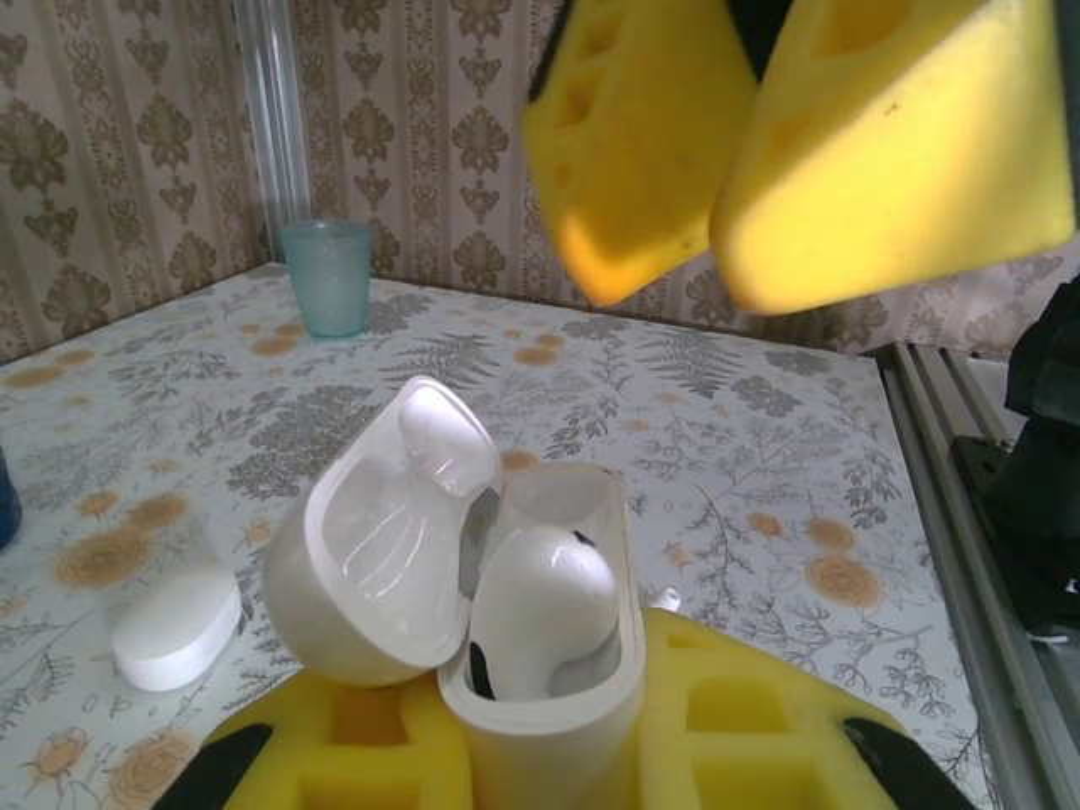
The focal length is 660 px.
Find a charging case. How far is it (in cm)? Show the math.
Location: (368, 577)
Edge pixels: (329, 466), (638, 709)
Apparent size = √((638 - 329)² + (709 - 466)²) = 393 px
Real size ≈ 3.9 cm
Depth = focal length · real size / apparent size = 660 · 3.9 / 393 = 6.5 cm
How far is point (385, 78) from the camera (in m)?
0.731
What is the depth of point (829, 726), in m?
0.060
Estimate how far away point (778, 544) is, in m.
0.386
